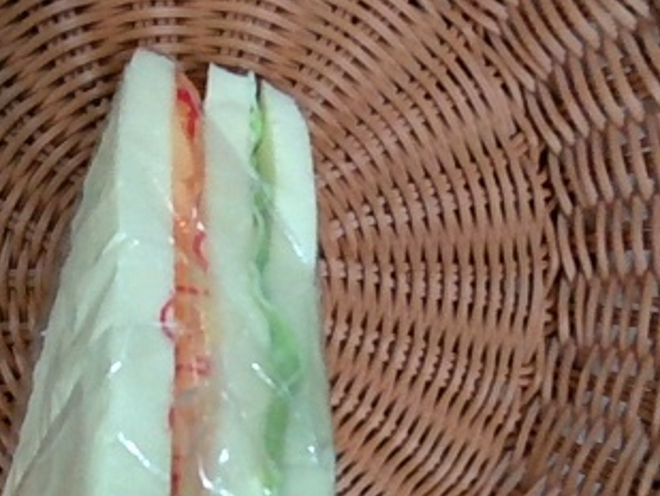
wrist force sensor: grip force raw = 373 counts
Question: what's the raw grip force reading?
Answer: The raw grip force reading is 373 counts.

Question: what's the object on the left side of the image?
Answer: plastic-wrapped sandwich

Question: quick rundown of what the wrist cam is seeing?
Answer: A sandwich in clear plastic wrap sits on the left, with white bread, an orange filling layer and a green one. Behind it is a brown woven wicker basket that fills the rest of the frame. No gripper fingers are visible.

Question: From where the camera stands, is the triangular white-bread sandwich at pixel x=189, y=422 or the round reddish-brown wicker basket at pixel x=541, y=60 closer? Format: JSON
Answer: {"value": "triangular white-bread sandwich"}

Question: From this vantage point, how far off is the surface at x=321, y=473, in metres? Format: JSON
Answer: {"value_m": 0.162}

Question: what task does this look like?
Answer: probably moving a sandwich into or out of a basket

